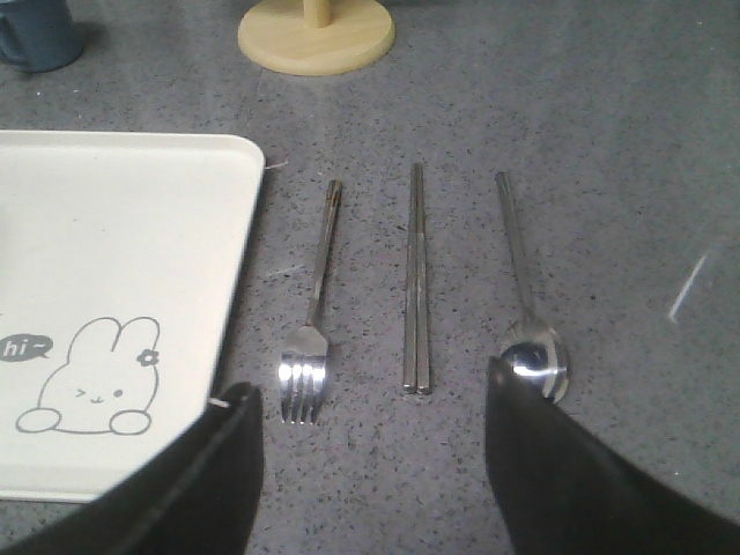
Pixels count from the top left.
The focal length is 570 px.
the silver fork located at 312,317 depth from viewpoint (inches) = 13.1
the surface at 375,137 camera depth (inches) = 17.6
camera range to the surface at 301,475 (inches) = 10.7
range to the surface at 369,168 (inches) = 16.6
